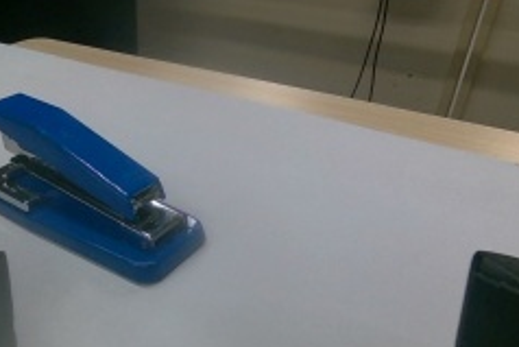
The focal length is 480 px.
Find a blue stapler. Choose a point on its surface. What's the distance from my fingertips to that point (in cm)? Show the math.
Where the fingertips would meet: at (228, 264), depth ≈ 11.2 cm
Blue stapler: at (70, 188), depth ≈ 24.9 cm
Ahead = object depth - fingertip depth = 24.9 - 11.2 = 13.7 cm
Right of the fingertips ≈ -7.2 cm
Down from the fingertips ≈ -3.2 cm
Distance = √(ahead² + right² + down²) = √(13.7² + (-7.2)² + (-3.2)²) = 15.8 cm
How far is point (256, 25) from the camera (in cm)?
143.7
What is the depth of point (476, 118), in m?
1.297
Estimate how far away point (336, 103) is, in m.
0.443
